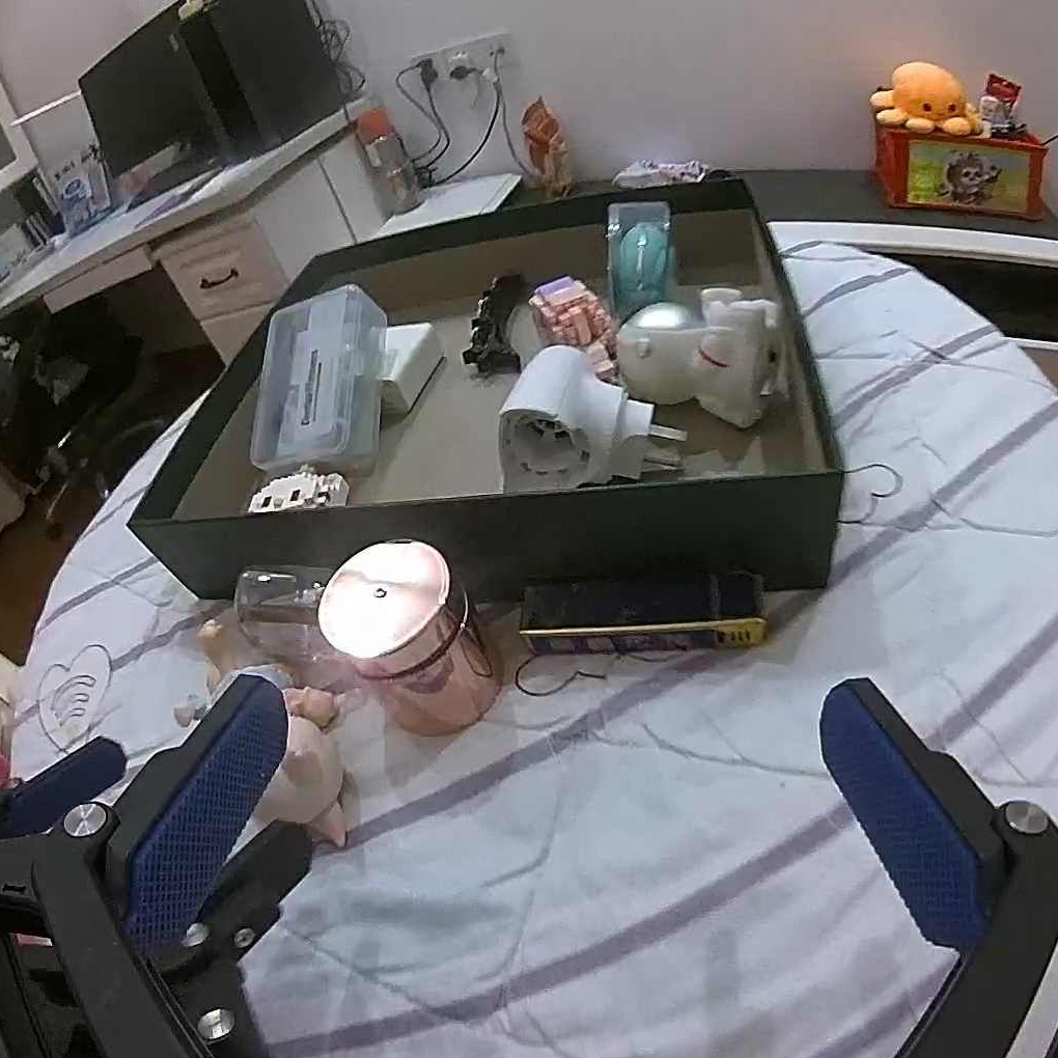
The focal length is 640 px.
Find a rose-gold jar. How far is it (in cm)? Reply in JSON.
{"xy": [391, 609], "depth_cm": 18.0}
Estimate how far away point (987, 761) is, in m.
0.143
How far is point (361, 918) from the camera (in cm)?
16.0
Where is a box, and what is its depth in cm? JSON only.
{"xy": [754, 501], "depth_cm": 17.3}
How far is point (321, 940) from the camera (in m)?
0.156
